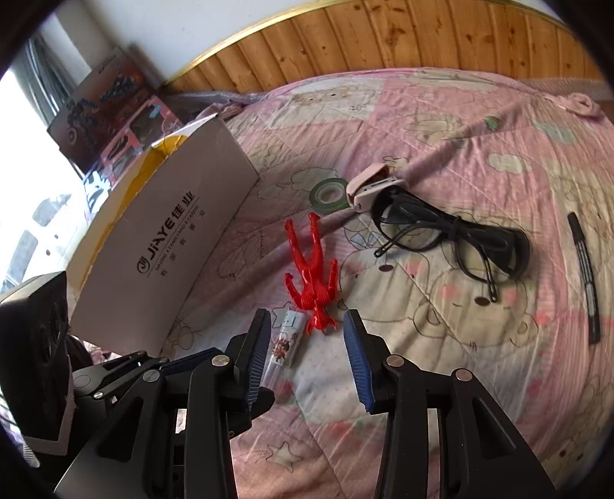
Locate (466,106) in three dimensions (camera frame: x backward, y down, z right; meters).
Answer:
(-0.271, -0.250, 0.277)

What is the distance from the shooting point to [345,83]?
446 mm

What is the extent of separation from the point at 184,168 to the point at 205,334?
18.3cm

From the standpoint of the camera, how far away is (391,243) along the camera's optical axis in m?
0.201

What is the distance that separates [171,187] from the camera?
222 mm

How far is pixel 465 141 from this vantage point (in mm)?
225

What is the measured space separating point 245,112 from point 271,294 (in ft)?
1.912

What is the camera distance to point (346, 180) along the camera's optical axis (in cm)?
26.7

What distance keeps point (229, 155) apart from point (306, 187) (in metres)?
0.111

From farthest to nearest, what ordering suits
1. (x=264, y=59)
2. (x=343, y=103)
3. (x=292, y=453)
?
(x=264, y=59) → (x=343, y=103) → (x=292, y=453)

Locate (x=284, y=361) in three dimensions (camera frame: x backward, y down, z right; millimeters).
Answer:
(-172, 85, -16)

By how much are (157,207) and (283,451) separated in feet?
0.845

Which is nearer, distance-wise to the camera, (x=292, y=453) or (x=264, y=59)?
(x=292, y=453)

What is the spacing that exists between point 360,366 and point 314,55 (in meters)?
0.651

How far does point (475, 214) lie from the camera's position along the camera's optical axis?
0.182 m

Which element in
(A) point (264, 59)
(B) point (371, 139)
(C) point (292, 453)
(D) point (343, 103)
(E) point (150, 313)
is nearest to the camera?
(C) point (292, 453)

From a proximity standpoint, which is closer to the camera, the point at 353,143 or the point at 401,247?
the point at 401,247

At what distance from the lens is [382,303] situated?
0.582 ft

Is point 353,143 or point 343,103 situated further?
point 343,103

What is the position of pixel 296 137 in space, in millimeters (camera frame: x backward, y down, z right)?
(-372, -200, -13)

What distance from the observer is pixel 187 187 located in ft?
0.787

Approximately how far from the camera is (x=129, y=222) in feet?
0.615

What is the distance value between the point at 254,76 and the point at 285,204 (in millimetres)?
549
